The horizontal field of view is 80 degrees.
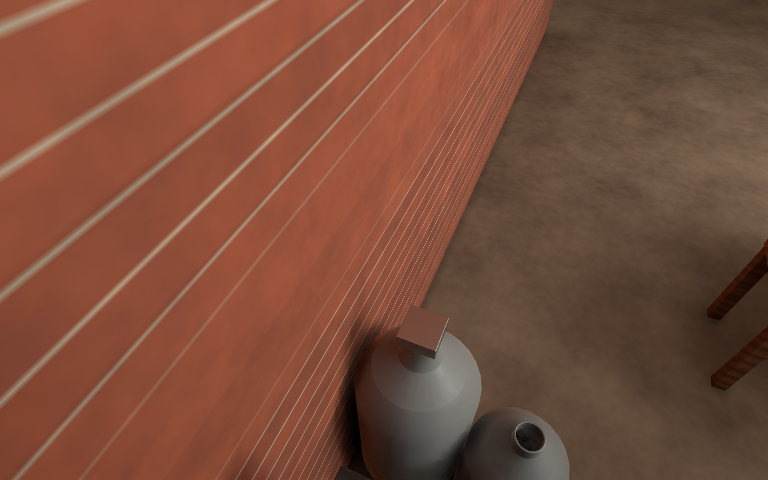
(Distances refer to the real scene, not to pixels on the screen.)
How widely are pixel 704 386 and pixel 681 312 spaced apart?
1.184ft

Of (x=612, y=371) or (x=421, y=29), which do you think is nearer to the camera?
(x=421, y=29)

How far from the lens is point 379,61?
2.764 feet

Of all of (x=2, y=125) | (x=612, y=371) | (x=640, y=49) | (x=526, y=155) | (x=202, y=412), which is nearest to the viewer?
(x=2, y=125)

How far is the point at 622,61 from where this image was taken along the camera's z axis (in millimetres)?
3737

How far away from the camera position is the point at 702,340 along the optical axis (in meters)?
1.992

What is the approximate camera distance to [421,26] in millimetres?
1000

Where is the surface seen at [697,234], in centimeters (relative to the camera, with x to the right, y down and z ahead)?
(166.1, -2.9, 242.1)

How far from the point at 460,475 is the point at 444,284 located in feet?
3.165

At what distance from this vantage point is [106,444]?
1.558 ft

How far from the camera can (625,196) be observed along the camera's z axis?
2626 mm

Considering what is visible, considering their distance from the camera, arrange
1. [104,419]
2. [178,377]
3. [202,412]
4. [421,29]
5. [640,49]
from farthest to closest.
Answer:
[640,49]
[421,29]
[202,412]
[178,377]
[104,419]

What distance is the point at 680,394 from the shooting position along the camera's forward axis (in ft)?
5.995

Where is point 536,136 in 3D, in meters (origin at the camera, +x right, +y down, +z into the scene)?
(1.011, -0.686, 3.030)

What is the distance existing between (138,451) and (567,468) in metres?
1.119

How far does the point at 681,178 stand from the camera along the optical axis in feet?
8.963

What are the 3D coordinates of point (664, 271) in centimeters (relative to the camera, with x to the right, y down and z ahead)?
(138.3, 15.5, 225.2)

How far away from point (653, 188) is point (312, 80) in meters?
2.633

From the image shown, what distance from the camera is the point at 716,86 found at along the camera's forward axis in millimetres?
3459

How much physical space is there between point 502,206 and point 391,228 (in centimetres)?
147.6

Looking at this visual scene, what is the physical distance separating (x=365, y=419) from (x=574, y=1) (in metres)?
4.854

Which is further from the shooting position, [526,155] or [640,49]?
[640,49]

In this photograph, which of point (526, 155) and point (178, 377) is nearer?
point (178, 377)
